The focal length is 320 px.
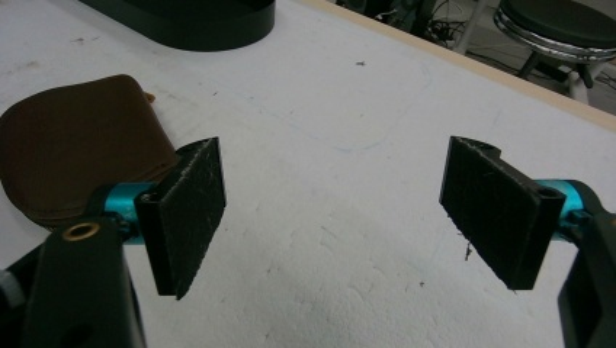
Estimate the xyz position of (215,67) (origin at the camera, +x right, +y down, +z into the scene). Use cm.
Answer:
(-8.7, -10.1, 29.9)

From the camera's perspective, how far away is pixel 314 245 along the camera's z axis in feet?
0.617

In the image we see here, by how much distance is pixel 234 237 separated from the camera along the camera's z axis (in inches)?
7.35

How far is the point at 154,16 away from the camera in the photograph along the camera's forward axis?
0.296 meters

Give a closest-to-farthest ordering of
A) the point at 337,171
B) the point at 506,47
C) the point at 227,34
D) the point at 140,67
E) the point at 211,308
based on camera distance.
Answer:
1. the point at 211,308
2. the point at 337,171
3. the point at 140,67
4. the point at 227,34
5. the point at 506,47

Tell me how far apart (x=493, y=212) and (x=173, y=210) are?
0.085 meters

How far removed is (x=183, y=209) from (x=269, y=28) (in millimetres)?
316

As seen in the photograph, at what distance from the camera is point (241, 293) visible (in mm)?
166

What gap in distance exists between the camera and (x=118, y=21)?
33.4cm

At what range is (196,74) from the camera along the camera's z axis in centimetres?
28.8

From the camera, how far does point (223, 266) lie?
0.571 feet

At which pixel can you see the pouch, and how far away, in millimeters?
(71,145), 180 millimeters

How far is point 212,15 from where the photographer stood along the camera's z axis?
0.366 m

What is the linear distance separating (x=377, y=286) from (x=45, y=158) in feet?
0.643

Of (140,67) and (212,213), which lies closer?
(212,213)

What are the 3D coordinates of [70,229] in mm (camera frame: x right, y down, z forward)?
(-51, 12, 68)

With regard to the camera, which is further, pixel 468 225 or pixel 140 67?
pixel 140 67

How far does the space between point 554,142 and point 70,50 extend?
0.450 m
